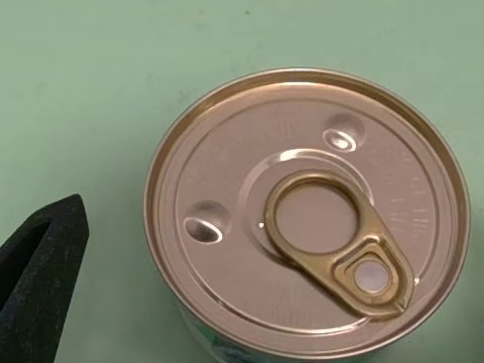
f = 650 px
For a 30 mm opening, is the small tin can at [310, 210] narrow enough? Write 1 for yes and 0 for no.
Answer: 0
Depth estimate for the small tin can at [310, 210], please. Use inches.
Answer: Roughly 5.3 in.
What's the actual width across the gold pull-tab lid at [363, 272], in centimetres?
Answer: Roughly 2.0 cm.
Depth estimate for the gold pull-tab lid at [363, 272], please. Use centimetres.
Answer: Roughly 12.8 cm.
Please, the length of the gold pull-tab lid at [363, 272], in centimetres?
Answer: Roughly 3.6 cm.
